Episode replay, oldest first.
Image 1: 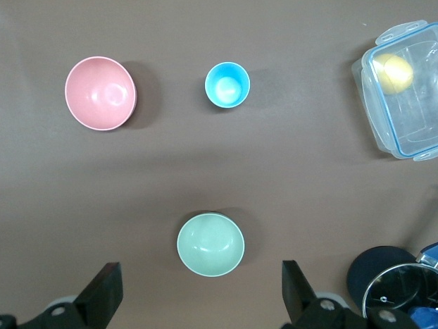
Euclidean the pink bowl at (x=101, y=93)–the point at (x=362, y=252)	63.6 centimeters.
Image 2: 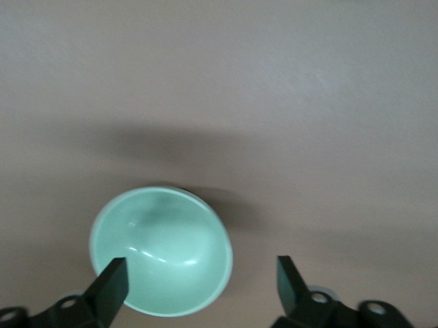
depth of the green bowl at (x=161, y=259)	29.7 centimeters.
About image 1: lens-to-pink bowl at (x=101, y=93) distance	54.3 centimeters.
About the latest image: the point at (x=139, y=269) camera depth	28.9 centimeters.
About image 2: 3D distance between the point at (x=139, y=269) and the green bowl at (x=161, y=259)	2.5 centimeters.
